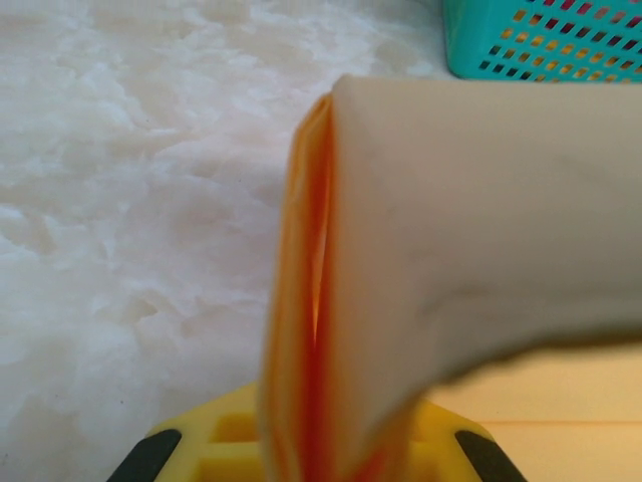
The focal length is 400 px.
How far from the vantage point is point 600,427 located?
0.371 ft

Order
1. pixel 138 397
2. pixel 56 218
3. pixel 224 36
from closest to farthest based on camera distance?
pixel 138 397 → pixel 56 218 → pixel 224 36

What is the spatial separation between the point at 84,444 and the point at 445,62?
332mm

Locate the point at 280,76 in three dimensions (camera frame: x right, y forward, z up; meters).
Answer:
(-0.023, 0.267, 0.114)

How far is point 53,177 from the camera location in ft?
0.64

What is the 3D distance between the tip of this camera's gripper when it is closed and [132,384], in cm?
9.4

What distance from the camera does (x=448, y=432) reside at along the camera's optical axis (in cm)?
6.3

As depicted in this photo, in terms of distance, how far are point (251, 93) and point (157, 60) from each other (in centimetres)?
6.5

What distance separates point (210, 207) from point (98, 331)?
0.08 metres

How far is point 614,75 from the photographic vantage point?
0.27m

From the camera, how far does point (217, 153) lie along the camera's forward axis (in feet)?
0.73

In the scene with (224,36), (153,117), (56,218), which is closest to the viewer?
(56,218)

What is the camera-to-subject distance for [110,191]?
0.644ft

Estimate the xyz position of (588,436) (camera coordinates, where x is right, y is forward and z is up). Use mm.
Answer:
(79, 113, -55)

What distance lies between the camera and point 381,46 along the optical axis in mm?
308

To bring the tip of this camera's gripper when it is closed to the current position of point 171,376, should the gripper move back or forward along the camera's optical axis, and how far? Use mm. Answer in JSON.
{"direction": "forward", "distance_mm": 62}

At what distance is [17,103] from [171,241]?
0.414 feet

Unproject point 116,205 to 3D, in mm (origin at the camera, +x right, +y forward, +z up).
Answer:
(-97, 193, 19)

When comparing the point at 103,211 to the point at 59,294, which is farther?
the point at 103,211

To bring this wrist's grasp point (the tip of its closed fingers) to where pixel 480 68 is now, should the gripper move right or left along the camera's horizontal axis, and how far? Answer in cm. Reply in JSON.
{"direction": "right", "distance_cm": 12.1}

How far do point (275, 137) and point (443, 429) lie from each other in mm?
200

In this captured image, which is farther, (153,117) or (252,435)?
(153,117)

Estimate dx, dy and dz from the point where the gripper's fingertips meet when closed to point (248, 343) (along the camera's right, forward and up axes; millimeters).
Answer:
(-29, 74, -8)

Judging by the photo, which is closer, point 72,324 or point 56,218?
point 72,324

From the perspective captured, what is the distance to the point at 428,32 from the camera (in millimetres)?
332

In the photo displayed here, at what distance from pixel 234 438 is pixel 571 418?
98 millimetres

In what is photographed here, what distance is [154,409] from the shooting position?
0.15 meters
